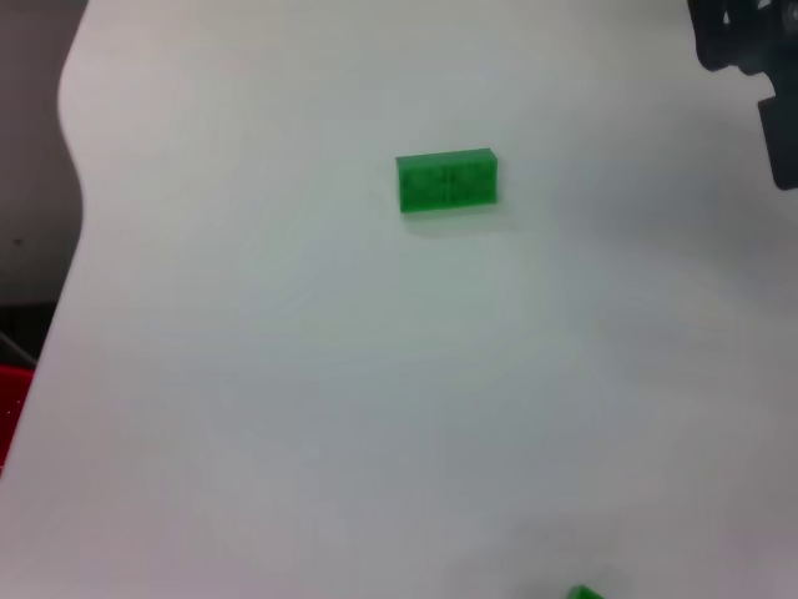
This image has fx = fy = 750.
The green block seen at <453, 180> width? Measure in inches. ~0.7 in
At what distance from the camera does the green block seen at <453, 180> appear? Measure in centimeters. ~23.9 cm
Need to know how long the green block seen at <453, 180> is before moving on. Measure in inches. ~1.2 in
